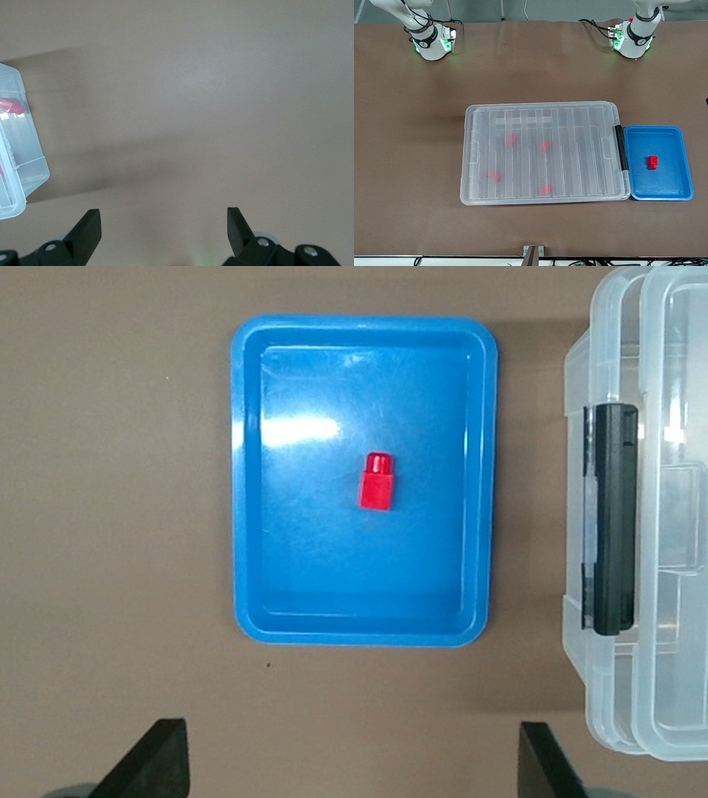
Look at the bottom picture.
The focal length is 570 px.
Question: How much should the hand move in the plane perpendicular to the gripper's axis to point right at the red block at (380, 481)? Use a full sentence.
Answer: For a straight-on approach to the red block at (380, 481), shift the end effector 0.001 m right and 0.086 m up.

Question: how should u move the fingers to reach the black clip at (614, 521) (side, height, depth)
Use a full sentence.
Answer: Using the gripper's own axes, the move from the fingertips to the black clip at (614, 521) is 0.181 m right, 0.054 m up and 0.270 m forward.

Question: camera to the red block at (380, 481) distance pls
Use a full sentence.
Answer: The red block at (380, 481) has a depth from the camera of 0.566 m.

